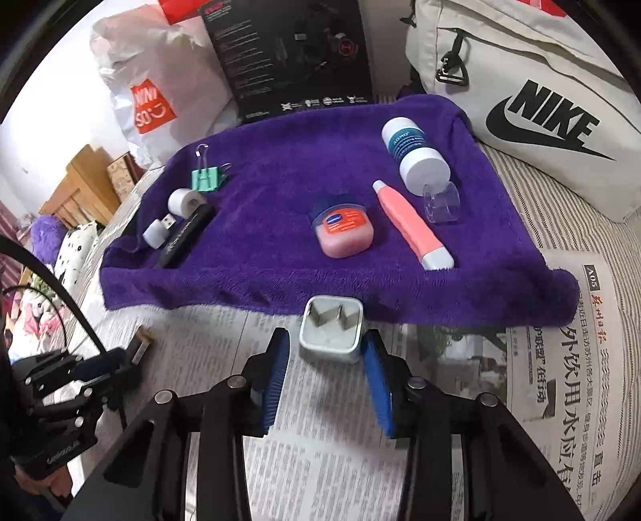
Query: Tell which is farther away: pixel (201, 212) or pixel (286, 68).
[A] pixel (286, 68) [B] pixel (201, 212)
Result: A
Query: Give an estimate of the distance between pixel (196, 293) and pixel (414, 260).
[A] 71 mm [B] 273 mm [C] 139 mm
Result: C
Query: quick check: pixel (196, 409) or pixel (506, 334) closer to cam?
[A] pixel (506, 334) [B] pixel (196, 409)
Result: B
